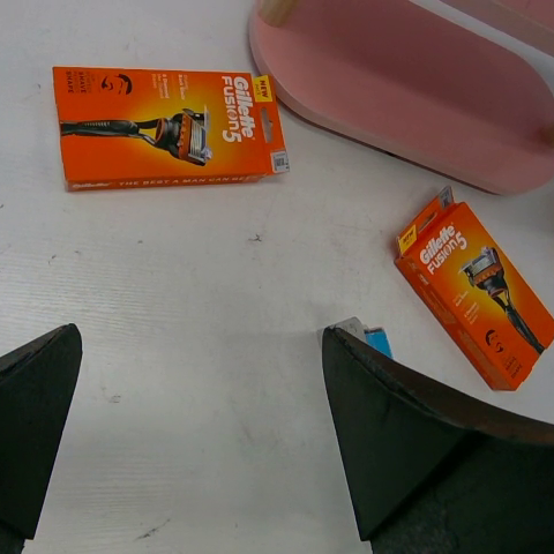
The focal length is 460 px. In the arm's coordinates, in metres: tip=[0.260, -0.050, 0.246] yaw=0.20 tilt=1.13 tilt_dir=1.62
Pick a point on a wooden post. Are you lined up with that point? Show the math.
Wooden post: pixel (275, 20)
Going straight down, the gripper lands at: (126, 362)
Error right in the image ~ 0.116 m
Error up in the image ~ 0.318 m
Image right, in the arm's axes = (cos(yaw), sin(yaw)) = (cos(0.20), sin(0.20)) = (0.980, 0.199)
Image up, in the arm's axes = (-sin(yaw), cos(yaw)) = (-0.199, 0.980)
Move = error right * image right + error up * image up = 0.116 * (0.980, 0.199) + 0.318 * (-0.199, 0.980) = (0.050, 0.335) m
Goal = tip + move = (0.260, -0.050) + (0.050, 0.335) = (0.310, 0.285) m
Length of the move = sqrt(0.050**2 + 0.335**2) = 0.339 m
Lined up (within 0.02 m)? 0.339 >= 0.02, so no
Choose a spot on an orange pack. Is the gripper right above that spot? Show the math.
Orange pack: pixel (453, 262)
Going straight down, the gripper lands at: (126, 362)
Error right in the image ~ 0.314 m
Error up in the image ~ 0.105 m
Image right, in the arm's axes = (cos(yaw), sin(yaw)) = (cos(0.20), sin(0.20)) = (0.980, 0.199)
Image up, in the arm's axes = (-sin(yaw), cos(yaw)) = (-0.199, 0.980)
Move = error right * image right + error up * image up = 0.314 * (0.980, 0.199) + 0.105 * (-0.199, 0.980) = (0.287, 0.165) m
Goal = tip + move = (0.260, -0.050) + (0.287, 0.165) = (0.547, 0.115) m
Length of the move = sqrt(0.287**2 + 0.165**2) = 0.331 m
Lined up (within 0.02 m)? 0.331 >= 0.02, so no
